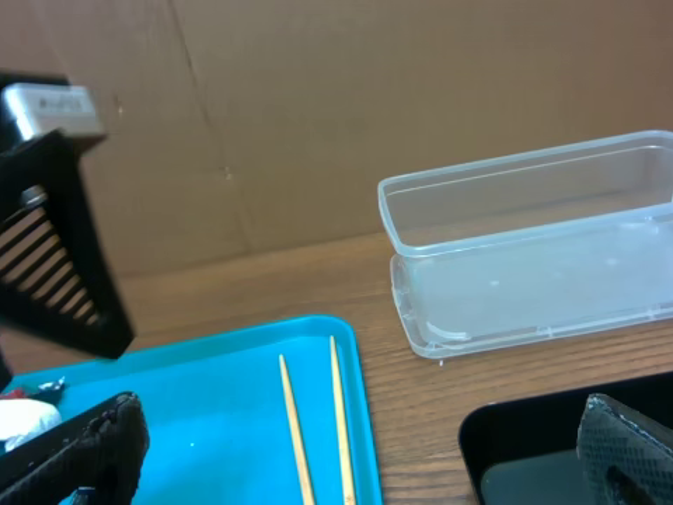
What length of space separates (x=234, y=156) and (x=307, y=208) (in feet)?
0.380

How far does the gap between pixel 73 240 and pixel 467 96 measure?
50.3cm

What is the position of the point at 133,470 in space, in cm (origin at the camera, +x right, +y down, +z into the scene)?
(-4.1, 4.4, 9.4)

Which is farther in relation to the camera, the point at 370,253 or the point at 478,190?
the point at 370,253

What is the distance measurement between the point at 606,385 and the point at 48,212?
0.969 ft

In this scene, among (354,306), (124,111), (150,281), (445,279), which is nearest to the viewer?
(445,279)

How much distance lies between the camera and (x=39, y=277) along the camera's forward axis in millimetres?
151

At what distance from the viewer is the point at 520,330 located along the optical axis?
377mm

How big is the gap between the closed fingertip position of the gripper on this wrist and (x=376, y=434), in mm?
247

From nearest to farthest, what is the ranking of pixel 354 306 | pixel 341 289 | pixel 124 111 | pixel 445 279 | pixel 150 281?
pixel 445 279 < pixel 354 306 < pixel 341 289 < pixel 124 111 < pixel 150 281

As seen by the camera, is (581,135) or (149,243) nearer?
(581,135)

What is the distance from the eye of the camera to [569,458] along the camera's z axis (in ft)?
0.880

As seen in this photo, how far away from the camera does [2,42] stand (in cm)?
53.0

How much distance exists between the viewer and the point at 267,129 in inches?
22.59

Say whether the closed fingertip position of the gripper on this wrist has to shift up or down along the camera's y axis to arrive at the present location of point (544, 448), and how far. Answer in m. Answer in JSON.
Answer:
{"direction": "down", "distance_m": 0.086}

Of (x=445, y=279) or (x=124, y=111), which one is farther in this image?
(x=124, y=111)

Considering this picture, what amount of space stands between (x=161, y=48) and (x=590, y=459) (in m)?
0.580

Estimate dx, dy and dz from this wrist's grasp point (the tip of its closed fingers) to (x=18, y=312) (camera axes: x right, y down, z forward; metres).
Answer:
(-0.102, -0.016, 0.048)

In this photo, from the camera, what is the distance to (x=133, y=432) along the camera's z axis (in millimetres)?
93

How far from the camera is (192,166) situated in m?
0.596

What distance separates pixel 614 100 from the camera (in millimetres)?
552

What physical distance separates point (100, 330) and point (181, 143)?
0.462m

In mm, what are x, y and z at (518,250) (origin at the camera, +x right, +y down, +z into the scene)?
(136, -2, 333)

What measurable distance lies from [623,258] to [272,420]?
30.0 cm

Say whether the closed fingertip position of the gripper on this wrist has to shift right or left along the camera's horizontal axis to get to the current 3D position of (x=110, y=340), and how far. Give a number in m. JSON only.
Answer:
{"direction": "left", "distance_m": 0.087}

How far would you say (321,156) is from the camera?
23.21 inches

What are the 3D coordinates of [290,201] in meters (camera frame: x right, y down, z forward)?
(-0.060, -0.069, 0.618)
